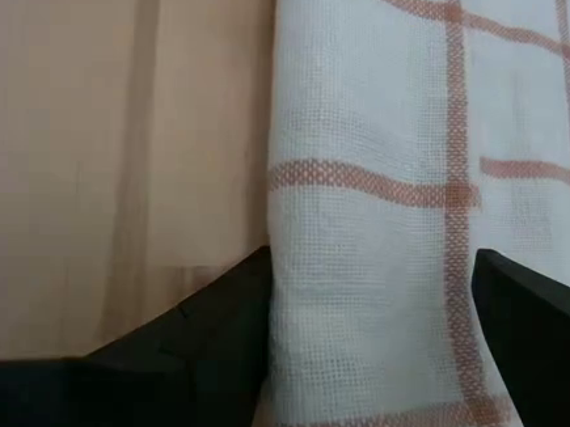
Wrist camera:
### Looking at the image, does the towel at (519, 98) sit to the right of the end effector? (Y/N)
Y

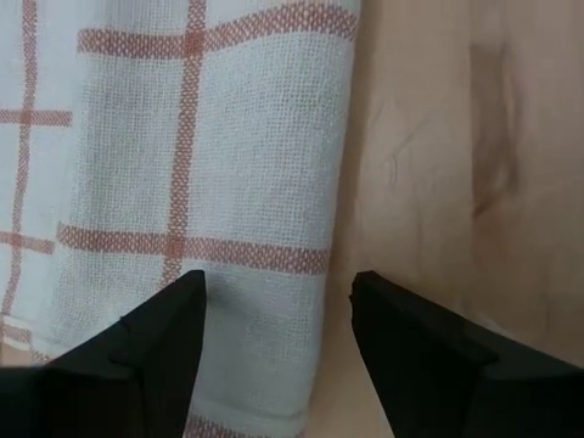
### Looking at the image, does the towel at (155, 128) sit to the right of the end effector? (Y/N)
N

